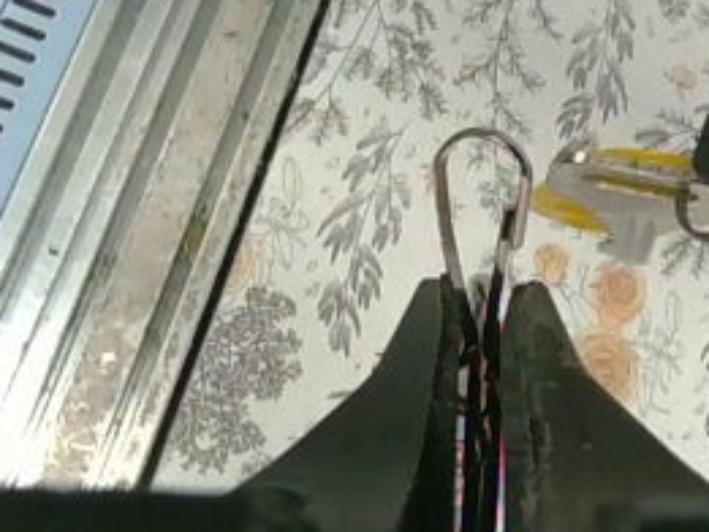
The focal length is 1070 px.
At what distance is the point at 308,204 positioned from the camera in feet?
1.582

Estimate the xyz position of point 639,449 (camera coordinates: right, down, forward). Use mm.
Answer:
(24, 15, 88)

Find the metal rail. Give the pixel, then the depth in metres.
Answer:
(131, 50), 0.470 metres

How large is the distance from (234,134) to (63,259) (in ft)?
0.290

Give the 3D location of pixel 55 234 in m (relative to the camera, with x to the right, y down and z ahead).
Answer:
(-0.121, -0.014, 0.456)

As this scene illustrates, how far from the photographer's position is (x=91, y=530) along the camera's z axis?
36 millimetres

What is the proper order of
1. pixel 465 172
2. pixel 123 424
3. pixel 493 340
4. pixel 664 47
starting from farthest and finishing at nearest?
pixel 664 47 → pixel 465 172 → pixel 123 424 → pixel 493 340

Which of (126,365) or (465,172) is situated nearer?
(126,365)

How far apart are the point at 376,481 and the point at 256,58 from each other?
1.371 feet

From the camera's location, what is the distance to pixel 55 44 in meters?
0.463

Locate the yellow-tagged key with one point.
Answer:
(609, 196)

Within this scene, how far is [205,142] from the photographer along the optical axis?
0.474 meters

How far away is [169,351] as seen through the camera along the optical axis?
0.463 metres

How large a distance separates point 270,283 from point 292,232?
0.081 feet

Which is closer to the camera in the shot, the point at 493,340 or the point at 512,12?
the point at 493,340

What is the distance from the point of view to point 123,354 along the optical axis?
0.459 metres

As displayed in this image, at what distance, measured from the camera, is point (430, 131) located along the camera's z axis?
1.638ft

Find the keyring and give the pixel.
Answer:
[482, 191]

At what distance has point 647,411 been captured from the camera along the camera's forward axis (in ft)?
1.680

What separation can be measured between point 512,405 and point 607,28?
462 mm
